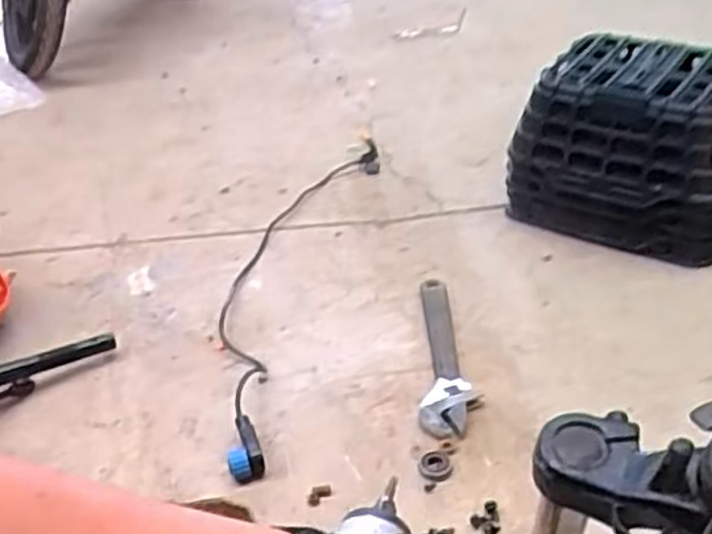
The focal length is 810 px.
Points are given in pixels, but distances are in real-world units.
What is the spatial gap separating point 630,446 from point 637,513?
3.3 cm

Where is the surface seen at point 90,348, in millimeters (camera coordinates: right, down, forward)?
(-347, 107, 1035)

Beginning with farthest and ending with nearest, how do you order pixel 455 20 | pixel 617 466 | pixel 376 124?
pixel 455 20 > pixel 376 124 > pixel 617 466

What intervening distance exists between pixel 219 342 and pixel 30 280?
391mm

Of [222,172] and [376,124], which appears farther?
[376,124]

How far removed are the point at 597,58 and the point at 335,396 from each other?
64.3cm

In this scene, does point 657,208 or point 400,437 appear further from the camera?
point 657,208

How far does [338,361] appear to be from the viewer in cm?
101.4

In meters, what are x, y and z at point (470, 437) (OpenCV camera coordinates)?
(0.124, 0.186, 0.884)

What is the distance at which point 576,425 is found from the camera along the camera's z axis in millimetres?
404

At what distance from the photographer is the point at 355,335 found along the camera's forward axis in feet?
3.46

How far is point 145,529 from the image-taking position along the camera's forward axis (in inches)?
8.76

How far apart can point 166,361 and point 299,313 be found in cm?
18.9

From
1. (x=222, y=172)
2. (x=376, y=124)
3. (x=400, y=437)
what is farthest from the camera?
(x=376, y=124)

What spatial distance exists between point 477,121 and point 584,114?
0.43 m

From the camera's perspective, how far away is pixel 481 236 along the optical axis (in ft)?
4.08

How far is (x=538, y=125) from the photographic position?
1.20m

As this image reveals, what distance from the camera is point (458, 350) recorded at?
1.01 meters

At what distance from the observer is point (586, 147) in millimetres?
1155

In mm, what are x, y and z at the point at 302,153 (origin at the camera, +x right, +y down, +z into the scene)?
(-102, -214, 1539)

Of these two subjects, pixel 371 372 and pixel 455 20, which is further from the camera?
pixel 455 20

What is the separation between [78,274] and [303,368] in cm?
44.0

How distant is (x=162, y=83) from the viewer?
1895mm
